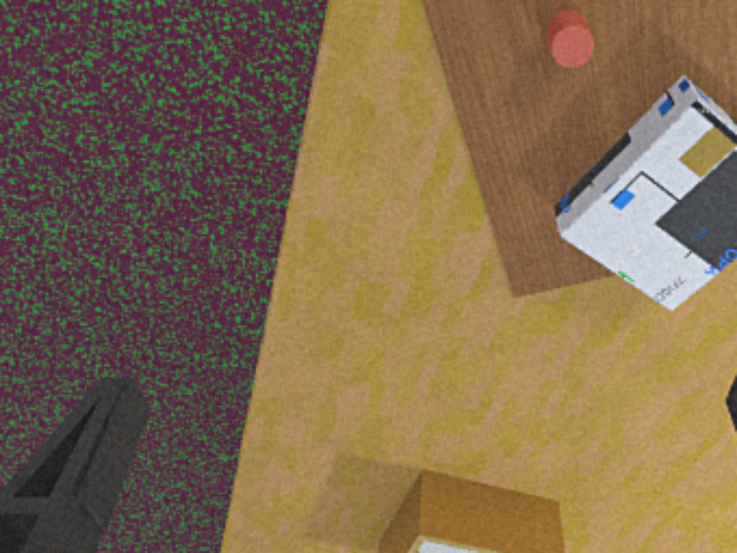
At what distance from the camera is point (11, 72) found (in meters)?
1.393

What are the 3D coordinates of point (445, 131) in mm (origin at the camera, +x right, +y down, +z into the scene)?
(45, -82, 396)

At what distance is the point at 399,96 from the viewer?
0.387 m

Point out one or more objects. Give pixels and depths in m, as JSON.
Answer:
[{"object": "cylinder", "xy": [569, 37], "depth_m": 0.330}, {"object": "bin", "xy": [471, 528], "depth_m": 0.551}, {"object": "box", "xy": [679, 198], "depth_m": 0.366}]

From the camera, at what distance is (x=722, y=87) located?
358 mm

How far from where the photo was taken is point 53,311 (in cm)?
174.8

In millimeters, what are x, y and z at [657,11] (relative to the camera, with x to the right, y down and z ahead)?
(146, -133, 340)

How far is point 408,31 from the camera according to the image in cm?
36.5

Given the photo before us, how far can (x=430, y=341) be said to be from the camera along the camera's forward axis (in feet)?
1.621

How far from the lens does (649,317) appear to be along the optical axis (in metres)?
0.461

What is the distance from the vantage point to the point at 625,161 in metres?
0.365
